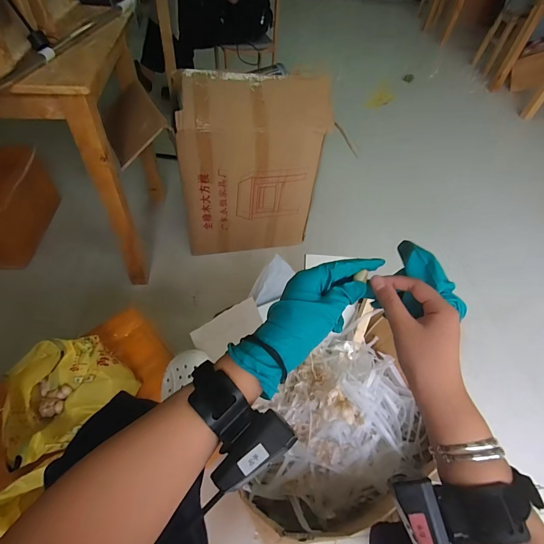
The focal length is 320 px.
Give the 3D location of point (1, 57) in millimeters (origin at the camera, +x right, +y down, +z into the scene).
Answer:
(-563, -447, 675)

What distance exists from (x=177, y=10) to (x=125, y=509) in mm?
2203

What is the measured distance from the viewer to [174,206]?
1565 mm

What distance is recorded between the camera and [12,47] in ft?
2.33

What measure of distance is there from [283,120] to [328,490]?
0.99 m

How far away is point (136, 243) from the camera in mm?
1141

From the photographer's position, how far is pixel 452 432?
0.860 ft

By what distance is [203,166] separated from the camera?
3.459 feet

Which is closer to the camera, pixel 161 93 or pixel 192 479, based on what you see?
pixel 192 479

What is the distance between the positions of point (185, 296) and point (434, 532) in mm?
1183

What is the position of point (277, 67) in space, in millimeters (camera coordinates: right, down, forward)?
(21, -742, 1176)

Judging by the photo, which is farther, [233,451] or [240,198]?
[240,198]

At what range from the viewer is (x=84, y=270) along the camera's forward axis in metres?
1.26

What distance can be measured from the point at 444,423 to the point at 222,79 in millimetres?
1059

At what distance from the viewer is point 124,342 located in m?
0.87

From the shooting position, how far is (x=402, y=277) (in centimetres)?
32.8

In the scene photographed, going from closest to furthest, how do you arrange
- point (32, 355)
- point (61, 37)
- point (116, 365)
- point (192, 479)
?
1. point (192, 479)
2. point (32, 355)
3. point (116, 365)
4. point (61, 37)

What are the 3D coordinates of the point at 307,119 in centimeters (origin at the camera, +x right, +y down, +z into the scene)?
(10.9, -47.1, 99.9)

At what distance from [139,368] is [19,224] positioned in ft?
3.06

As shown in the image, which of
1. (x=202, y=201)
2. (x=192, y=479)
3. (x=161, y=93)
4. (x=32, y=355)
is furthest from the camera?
(x=161, y=93)

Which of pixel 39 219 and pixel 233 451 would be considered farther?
pixel 39 219

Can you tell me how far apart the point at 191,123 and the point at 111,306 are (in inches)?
29.81

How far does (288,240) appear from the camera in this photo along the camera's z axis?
1.43m
